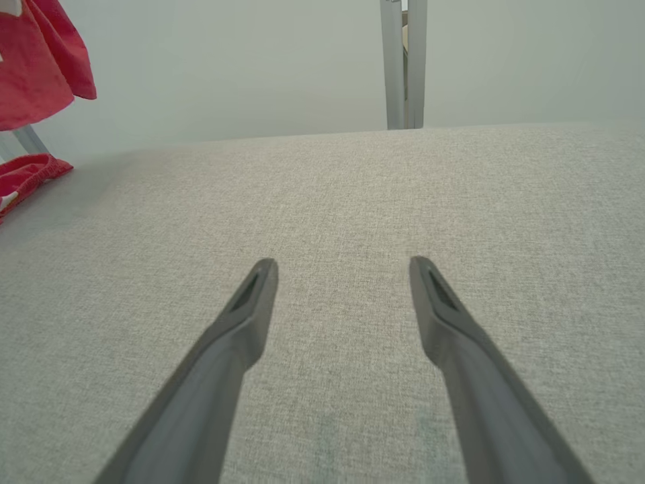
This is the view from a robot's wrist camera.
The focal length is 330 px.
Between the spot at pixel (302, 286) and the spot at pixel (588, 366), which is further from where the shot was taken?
the spot at pixel (302, 286)

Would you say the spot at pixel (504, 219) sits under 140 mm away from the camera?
nope

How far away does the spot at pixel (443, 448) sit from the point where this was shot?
143 mm

